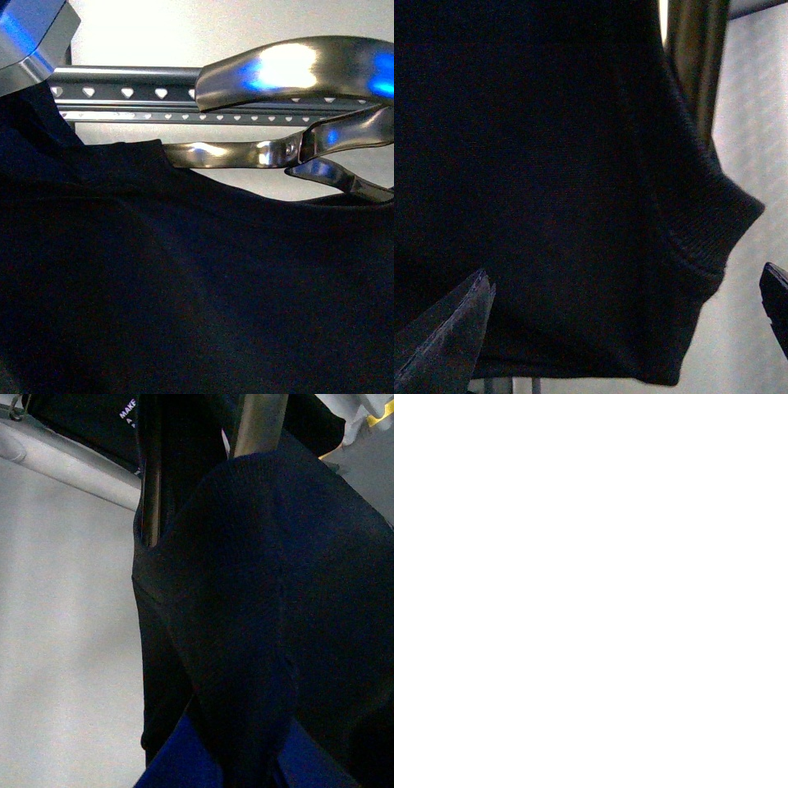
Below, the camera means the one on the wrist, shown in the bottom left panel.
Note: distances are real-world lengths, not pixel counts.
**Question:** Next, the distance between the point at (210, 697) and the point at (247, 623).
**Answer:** around 0.7 in

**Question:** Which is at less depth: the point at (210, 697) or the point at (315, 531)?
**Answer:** the point at (210, 697)

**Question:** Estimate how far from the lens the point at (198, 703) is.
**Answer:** around 2.6 in

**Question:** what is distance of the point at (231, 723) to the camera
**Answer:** around 2.5 in

